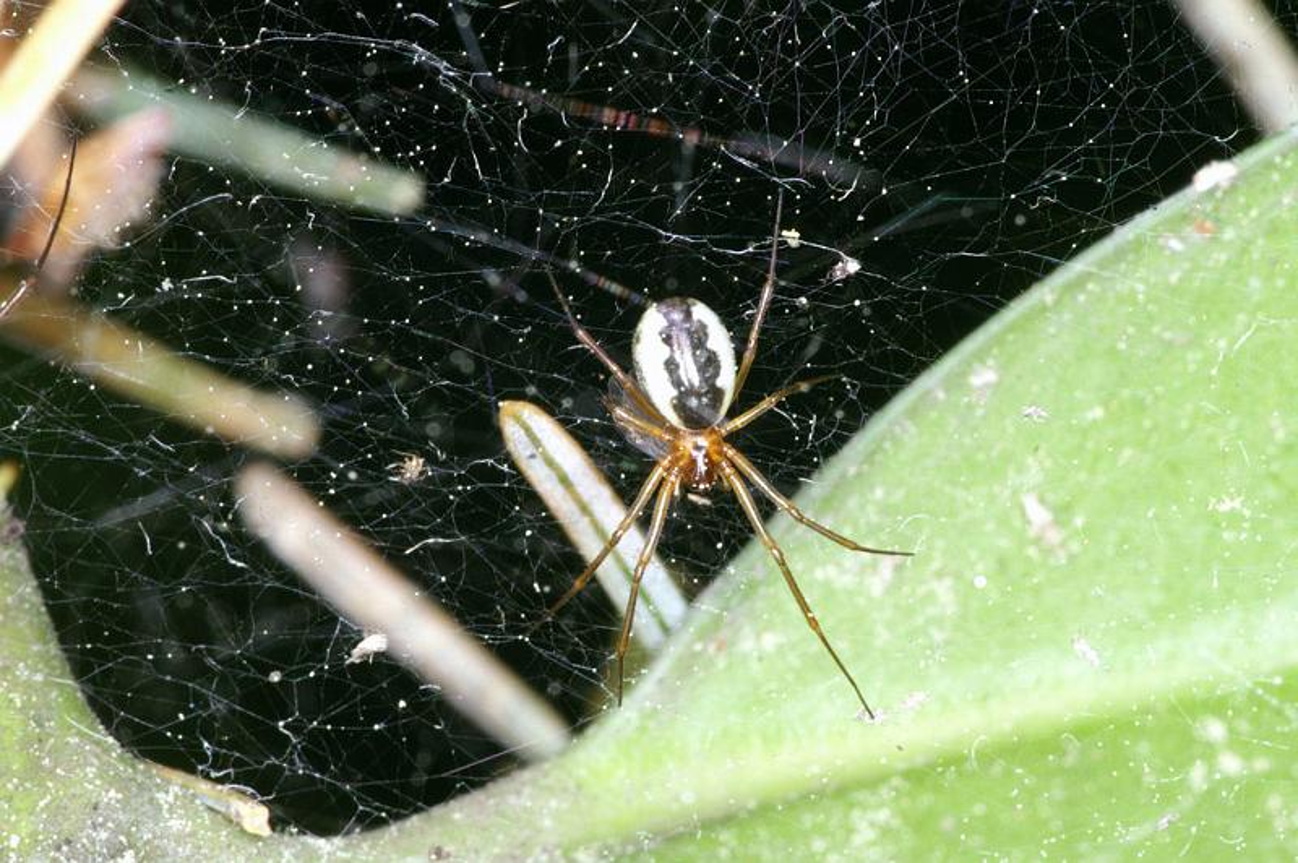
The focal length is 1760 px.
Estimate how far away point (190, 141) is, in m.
0.051
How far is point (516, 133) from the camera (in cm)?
5.1
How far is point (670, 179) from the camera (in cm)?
5.0
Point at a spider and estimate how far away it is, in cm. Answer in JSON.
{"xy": [696, 433], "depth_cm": 5.2}
